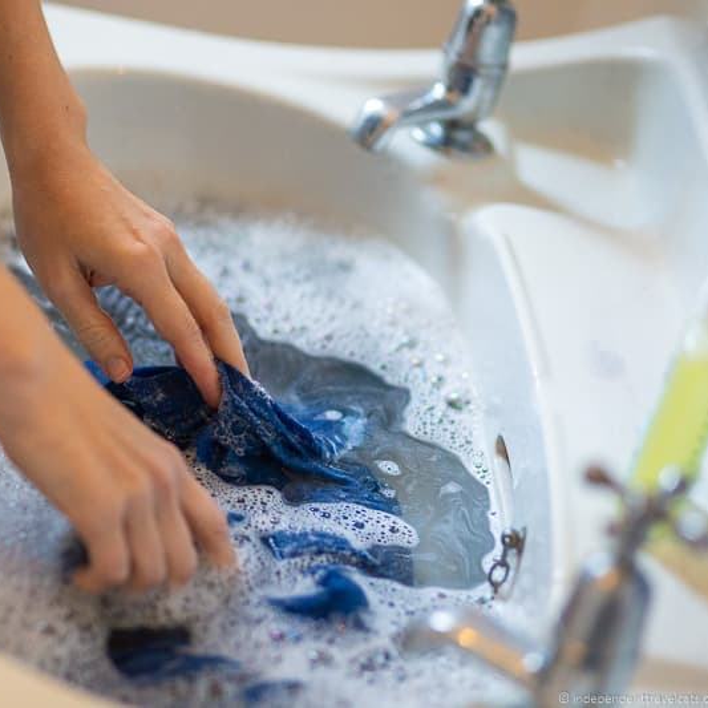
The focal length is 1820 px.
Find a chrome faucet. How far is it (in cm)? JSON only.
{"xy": [586, 611], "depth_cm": 85.5}
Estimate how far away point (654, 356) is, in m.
1.21
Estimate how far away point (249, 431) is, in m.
1.15
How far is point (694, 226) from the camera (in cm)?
128.1
